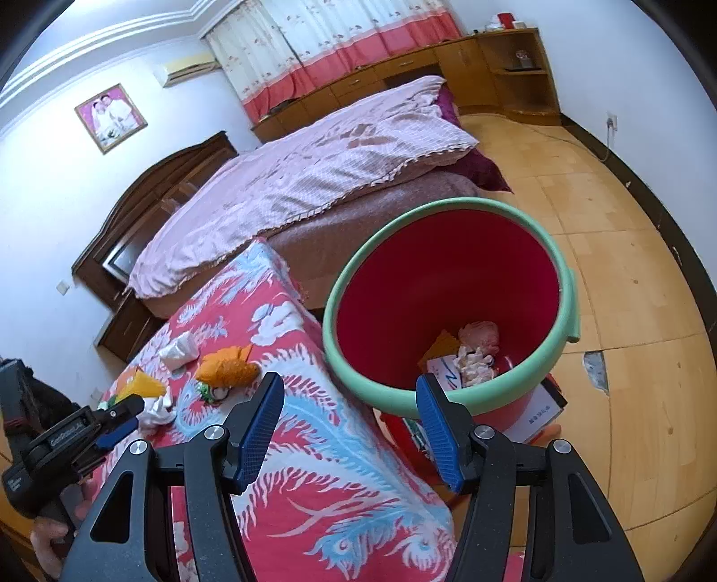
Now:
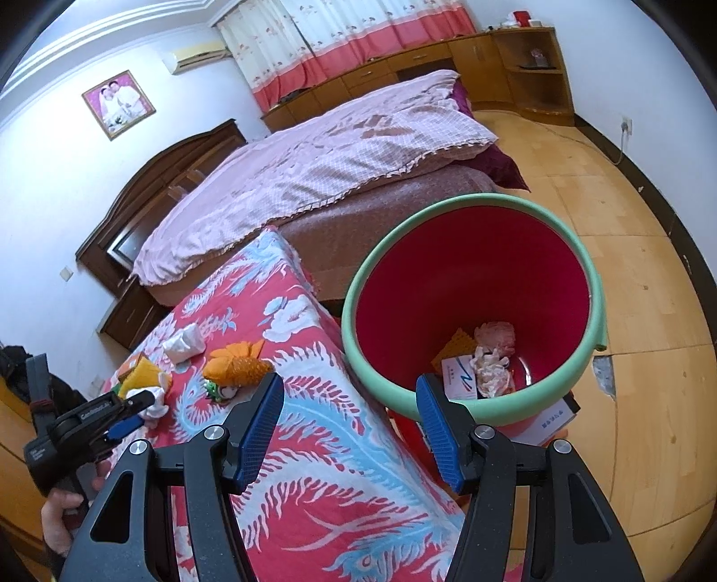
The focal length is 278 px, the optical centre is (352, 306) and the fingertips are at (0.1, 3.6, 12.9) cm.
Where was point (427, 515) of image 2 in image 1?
[399, 500]
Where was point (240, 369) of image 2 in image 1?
[229, 371]
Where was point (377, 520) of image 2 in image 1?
[352, 505]
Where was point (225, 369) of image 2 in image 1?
[215, 371]
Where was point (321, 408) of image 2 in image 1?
[302, 403]
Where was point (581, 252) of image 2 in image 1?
[552, 248]
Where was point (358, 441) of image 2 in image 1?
[334, 432]
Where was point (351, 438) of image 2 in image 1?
[328, 430]
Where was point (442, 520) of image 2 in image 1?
[417, 507]
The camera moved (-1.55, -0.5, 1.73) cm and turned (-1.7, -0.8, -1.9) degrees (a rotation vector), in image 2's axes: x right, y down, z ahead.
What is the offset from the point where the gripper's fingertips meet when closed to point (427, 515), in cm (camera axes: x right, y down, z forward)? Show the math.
Same point in image 1: (399, 500)
Lens distortion: too large to triangulate
Estimated depth ≈ 11.4 cm
Right of the camera ≈ 4.0 cm
Down from the camera ≈ 11.3 cm
From the fingertips = (right, down, depth) - fingertips = (4.0, 11.3, 11.4) - (0.1, 3.6, 12.9) = (3.9, 7.7, -1.5) cm
If I closed now, would that point be between the fingertips? no
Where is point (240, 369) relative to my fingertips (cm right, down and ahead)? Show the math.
Same point in image 1: (229, 371)
Lens distortion: small
With the camera's turn undone = (229, 371) rotated by (1.7, 0.8, 1.9) degrees = (232, 358)
Shift in y = 358 - 369 = -11 px
Pixels from centre = 358 - 306 = 52 px
Depth = (focal length · move down - pixels from centre · move ahead) / shift = (278 · (-0.5) - 52 · 1.73) / (-11) = (-139 - 89.96) / (-11) = -228.96 / (-11) = 20.8 cm
Right of the camera ≈ -9.1 cm
Down from the camera ≈ 5.1 cm
From the fingertips = (right, down, depth) - fingertips = (-9.1, 5.1, 20.8) - (0.1, 3.6, 12.9) = (-9.2, 1.5, 7.9) cm
If I closed now, would that point be between the fingertips? no
